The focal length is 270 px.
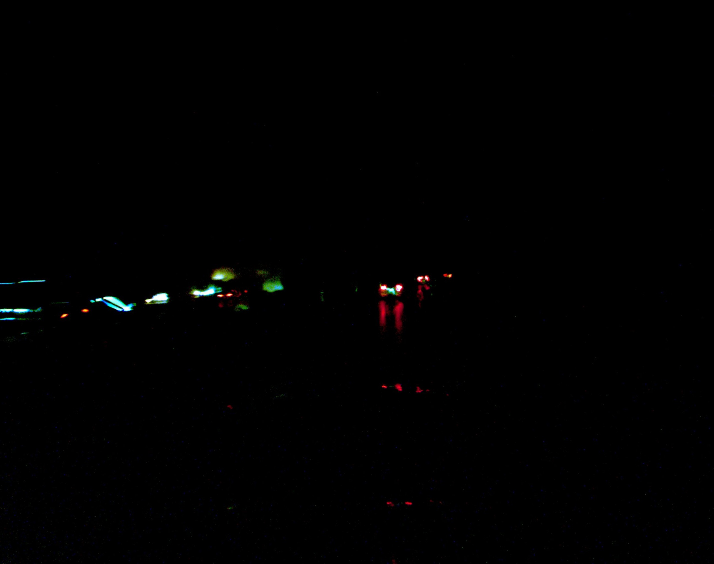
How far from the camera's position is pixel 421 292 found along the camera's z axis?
1734 inches

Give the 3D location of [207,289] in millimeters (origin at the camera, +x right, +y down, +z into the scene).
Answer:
(-5738, 347, 9941)

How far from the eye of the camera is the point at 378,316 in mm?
11426

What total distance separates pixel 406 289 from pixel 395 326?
10.9 metres

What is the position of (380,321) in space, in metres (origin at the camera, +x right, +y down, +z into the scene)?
(0.66, 1.48, 9.73)

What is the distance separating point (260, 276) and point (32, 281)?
3214cm

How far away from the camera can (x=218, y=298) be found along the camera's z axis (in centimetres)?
3763

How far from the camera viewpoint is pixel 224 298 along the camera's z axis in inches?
1490

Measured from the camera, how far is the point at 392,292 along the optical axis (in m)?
19.5

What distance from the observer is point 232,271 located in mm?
10209

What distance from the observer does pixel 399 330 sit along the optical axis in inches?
323

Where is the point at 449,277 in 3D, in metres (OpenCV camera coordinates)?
(19.56, -0.65, 59.87)

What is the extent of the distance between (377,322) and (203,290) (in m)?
6.56

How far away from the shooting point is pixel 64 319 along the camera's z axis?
14.1 metres

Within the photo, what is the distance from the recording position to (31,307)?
83.7ft
